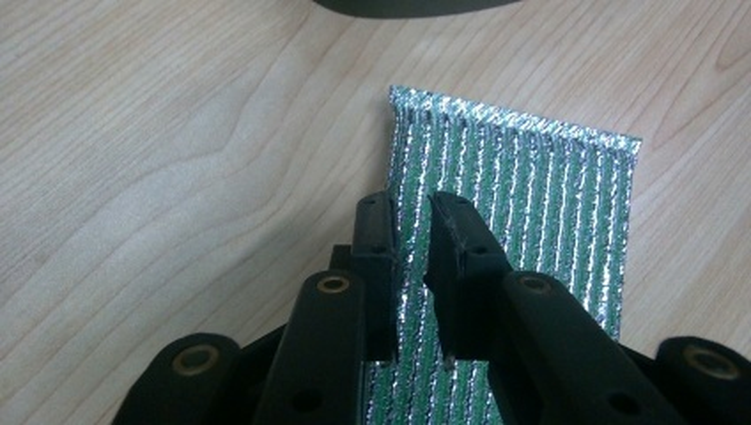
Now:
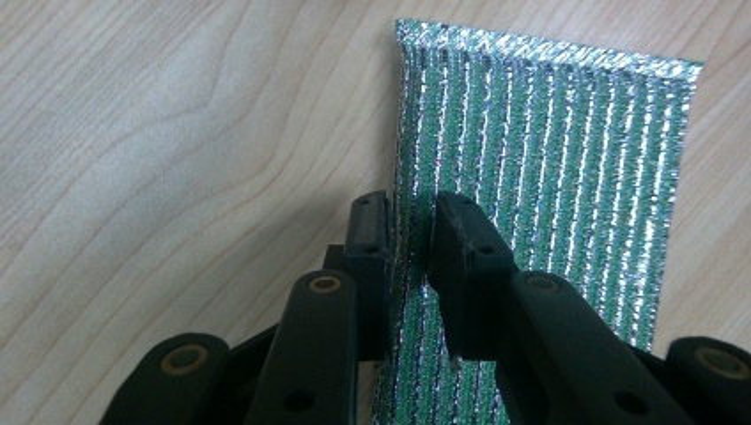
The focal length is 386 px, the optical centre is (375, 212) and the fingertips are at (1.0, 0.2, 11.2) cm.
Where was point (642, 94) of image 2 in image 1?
[593, 159]
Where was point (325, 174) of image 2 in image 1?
[318, 212]
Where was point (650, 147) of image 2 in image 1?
[603, 203]
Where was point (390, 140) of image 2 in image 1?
[377, 185]
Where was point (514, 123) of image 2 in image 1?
[486, 173]
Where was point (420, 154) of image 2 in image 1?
[405, 193]
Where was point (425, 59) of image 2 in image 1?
[413, 117]
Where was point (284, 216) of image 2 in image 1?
[279, 247]
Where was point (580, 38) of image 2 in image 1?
[541, 111]
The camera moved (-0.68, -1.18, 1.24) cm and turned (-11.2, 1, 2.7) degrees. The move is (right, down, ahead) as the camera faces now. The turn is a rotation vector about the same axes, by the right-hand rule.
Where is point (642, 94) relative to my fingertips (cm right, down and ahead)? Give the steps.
Match in image 1: (593, 159)
Lens distortion: small
Corrected for the turn = (593, 159) rotated by (11.2, -1, -2.7) degrees = (590, 69)
Parallax in x = 590 - 642 = -52 px
Pixels from centre = 590 - 375 = 215 px
Depth = (focal length · move right - pixels from centre · move ahead) / parallax = (386 · (-0.68) - 215 · 1.24) / (-52) = (-262.48 - 266.6) / (-52) = -529.08 / (-52) = 10.2 cm
Right of the camera = (x - centre x) · depth / focal length = (642 - 375) · 10.2 / 386 = 7.1 cm
Down from the camera = (y - centre y) · depth / focal length = (94 - 212) · 10.2 / 386 = -3.1 cm
Offset = (right, down, depth) - fingertips = (7.1, -3.1, 10.2) - (1.0, 0.2, 11.2) = (6.1, -3.3, -1.0) cm
Between the fingers? no
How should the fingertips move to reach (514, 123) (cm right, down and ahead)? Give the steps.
Match in image 1: (486, 173)
Lens distortion: small
Corrected for the turn = (486, 173) rotated by (11.2, -1, -2.7) degrees = (479, 89)
Parallax in x = 479 - 514 = -35 px
Pixels from centre = 479 - 375 = 104 px
Depth = (focal length · move right - pixels from centre · move ahead) / parallax = (386 · (-0.68) - 104 · 1.24) / (-35) = (-262.48 - 128.96) / (-35) = -391.44 / (-35) = 11.2 cm
Right of the camera = (x - centre x) · depth / focal length = (514 - 375) · 11.2 / 386 = 4.0 cm
Down from the camera = (y - centre y) · depth / focal length = (123 - 212) · 11.2 / 386 = -2.6 cm
Offset = (right, down, depth) - fingertips = (4.0, -2.6, 11.2) - (1.0, 0.2, 11.2) = (3.0, -2.8, 0.0) cm
Between the fingers? no
